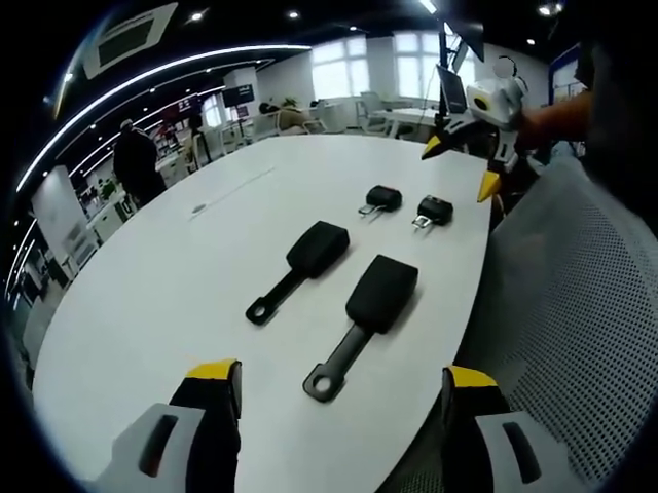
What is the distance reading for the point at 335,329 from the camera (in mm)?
211

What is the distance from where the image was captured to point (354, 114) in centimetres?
323.5

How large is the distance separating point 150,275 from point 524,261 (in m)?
0.575

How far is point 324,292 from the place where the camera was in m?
0.246

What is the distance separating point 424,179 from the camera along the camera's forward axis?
16.96 inches

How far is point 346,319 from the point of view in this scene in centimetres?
21.8

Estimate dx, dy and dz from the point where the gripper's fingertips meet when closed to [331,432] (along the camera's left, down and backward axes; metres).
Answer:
(0.010, 0.083, -0.025)

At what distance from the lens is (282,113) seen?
3.023 metres

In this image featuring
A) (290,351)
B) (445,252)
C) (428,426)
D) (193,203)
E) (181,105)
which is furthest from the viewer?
(181,105)

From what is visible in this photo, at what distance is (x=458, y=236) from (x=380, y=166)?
0.288 meters

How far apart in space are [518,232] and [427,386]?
8.94 inches

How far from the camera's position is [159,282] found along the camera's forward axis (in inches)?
11.05

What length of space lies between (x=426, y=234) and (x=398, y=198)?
88 mm

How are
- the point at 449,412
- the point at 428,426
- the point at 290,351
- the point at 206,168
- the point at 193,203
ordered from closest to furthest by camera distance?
1. the point at 449,412
2. the point at 428,426
3. the point at 290,351
4. the point at 193,203
5. the point at 206,168

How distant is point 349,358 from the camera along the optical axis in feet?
0.603

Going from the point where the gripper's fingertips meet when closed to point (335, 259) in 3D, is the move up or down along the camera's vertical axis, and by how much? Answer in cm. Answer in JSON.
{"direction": "up", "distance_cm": 6.1}

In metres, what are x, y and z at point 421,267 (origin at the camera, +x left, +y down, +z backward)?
(-0.101, 0.008, -0.257)

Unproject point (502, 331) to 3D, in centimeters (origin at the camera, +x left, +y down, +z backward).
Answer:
(-16.4, 7.1, -16.8)

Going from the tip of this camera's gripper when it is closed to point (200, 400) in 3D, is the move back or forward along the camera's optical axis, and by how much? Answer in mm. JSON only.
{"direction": "back", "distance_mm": 53}

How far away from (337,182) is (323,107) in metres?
3.504

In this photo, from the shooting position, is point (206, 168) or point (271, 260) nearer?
point (271, 260)

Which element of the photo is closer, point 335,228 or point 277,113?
point 335,228

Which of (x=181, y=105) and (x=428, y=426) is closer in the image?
(x=428, y=426)

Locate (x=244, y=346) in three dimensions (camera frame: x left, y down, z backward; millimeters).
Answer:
(100, 90, -203)

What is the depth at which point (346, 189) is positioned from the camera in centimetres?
41.4

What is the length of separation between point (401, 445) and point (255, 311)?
19.9 centimetres

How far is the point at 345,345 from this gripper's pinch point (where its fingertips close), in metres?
0.078
